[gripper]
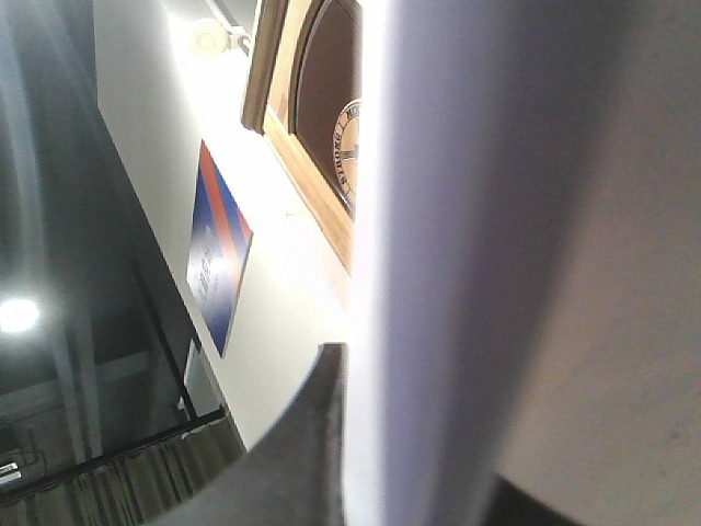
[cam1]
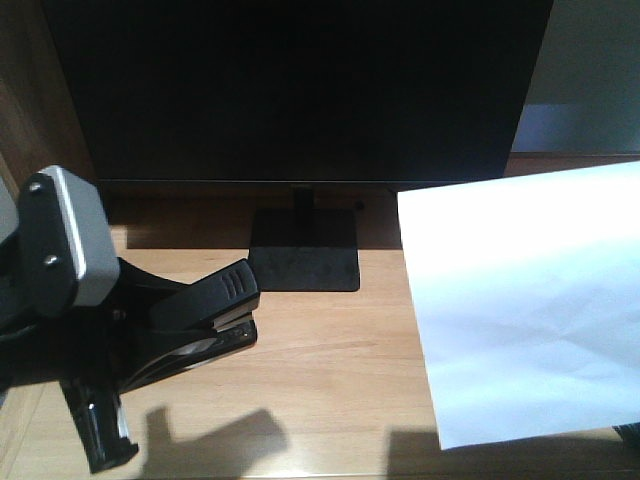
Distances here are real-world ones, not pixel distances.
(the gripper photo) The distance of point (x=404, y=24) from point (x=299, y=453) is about 0.059 m.
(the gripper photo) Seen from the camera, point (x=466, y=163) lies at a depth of 0.080 m.
